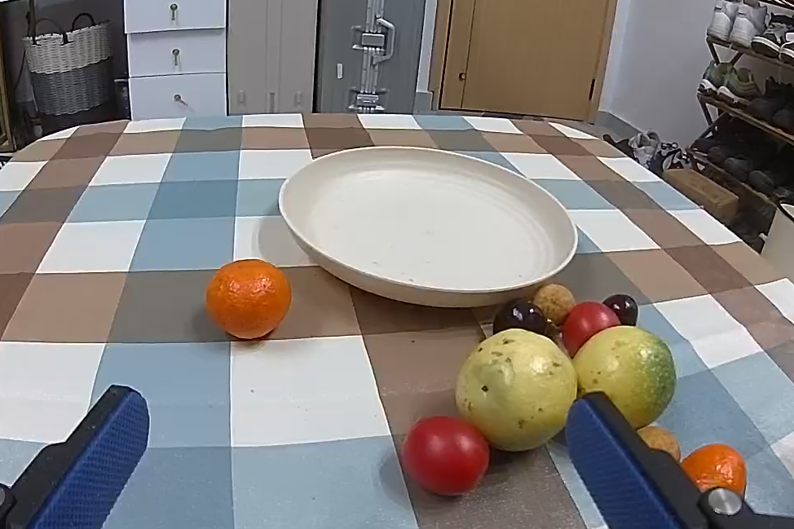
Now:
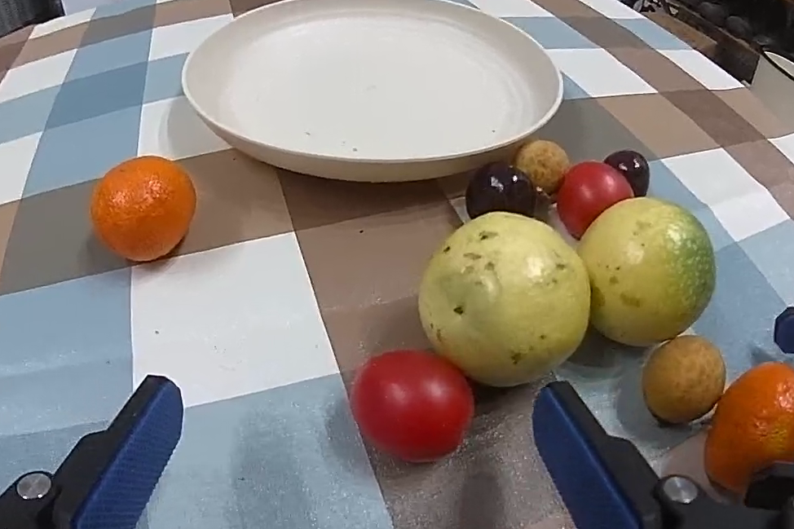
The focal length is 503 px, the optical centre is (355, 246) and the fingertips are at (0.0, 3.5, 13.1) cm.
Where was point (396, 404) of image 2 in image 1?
[434, 450]
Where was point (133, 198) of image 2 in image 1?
[249, 288]
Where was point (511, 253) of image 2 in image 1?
[523, 352]
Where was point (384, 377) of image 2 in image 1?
[427, 432]
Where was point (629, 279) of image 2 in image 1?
[607, 381]
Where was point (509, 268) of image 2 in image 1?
[521, 362]
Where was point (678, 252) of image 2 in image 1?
[644, 362]
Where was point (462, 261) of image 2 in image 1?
[490, 356]
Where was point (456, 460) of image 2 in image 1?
[473, 501]
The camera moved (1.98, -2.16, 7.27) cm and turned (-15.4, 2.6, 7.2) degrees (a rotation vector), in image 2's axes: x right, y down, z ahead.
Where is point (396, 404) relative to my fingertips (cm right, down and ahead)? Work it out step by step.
In image 1: (434, 450)
Lens distortion: too large to triangulate
Estimated depth ≈ 14.1 cm
Right of the camera ≈ 1.2 cm
Down from the camera ≈ 4.6 cm
From the fingertips = (right, down, depth) - fingertips = (1.2, 4.6, 14.1) - (0.0, 3.5, 13.1) = (1.2, 1.1, 1.0) cm
Would the fingertips close on that exact spot? maybe
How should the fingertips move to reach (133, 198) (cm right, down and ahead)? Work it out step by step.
In image 1: (249, 288)
Lens distortion: too large to triangulate
Estimated depth ≈ 19.5 cm
Right of the camera ≈ -9.3 cm
Down from the camera ≈ -2.0 cm
From the fingertips = (right, down, depth) - fingertips = (-9.3, -2.0, 19.5) - (0.0, 3.5, 13.1) = (-9.3, -5.5, 6.4) cm
Would the fingertips close on that exact spot? no
